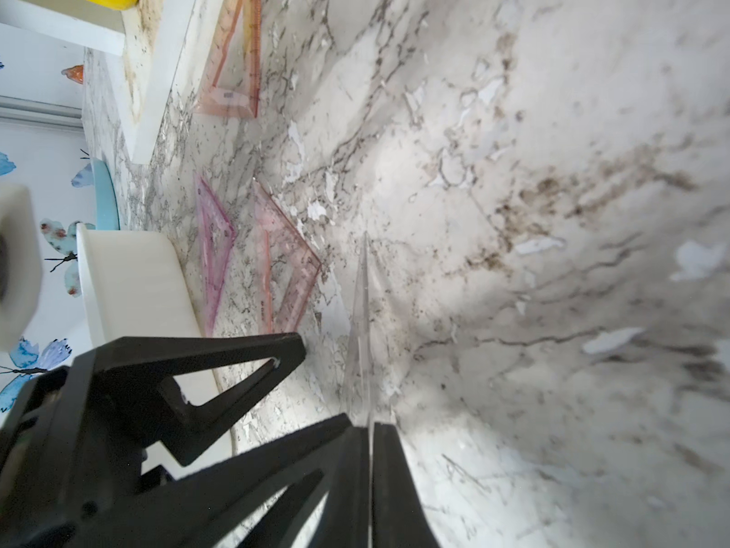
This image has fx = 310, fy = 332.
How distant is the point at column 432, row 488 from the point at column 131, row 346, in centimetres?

12.2 centimetres

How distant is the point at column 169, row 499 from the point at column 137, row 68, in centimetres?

30.2 centimetres

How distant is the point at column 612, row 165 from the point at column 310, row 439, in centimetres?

10.2 centimetres

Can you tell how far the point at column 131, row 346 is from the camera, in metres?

0.114 metres

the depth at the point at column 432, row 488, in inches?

4.5 inches

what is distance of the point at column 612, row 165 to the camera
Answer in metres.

0.067 metres

